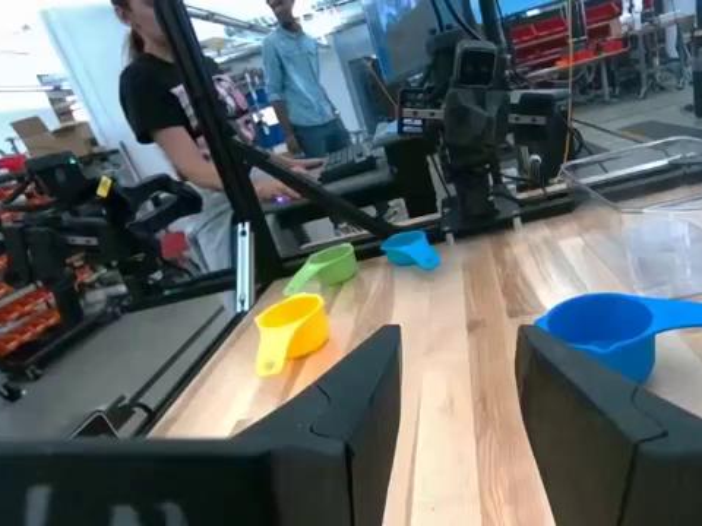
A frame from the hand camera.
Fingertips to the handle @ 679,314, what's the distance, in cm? Distance is 28.3 cm.
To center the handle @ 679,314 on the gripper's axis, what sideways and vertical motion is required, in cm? Shift 17.2 cm to the right and 9.4 cm down.
